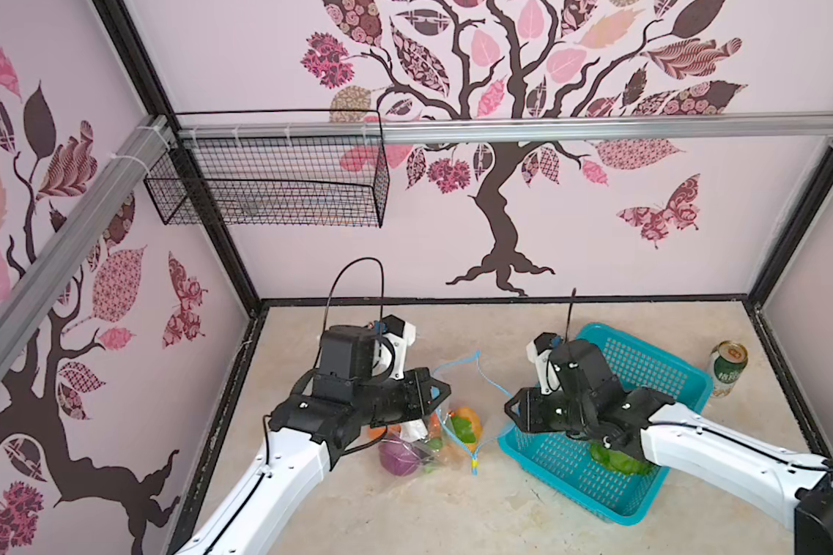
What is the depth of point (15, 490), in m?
0.65
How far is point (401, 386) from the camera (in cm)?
70.7
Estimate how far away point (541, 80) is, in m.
0.90
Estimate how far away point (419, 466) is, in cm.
94.4
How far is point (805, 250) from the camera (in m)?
1.12
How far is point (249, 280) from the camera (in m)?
1.20
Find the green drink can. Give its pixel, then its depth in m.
(727, 360), 0.985 m
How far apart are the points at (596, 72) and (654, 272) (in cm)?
48.4
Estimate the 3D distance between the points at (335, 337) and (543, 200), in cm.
63.3
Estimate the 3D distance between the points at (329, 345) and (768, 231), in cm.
99.8
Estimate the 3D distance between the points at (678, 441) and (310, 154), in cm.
78.2
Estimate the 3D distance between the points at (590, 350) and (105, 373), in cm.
70.9
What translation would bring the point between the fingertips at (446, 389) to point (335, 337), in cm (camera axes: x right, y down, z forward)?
-11.3, -7.3, -19.4
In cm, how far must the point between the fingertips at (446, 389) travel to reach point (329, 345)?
23.7
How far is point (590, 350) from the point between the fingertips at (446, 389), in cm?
24.3
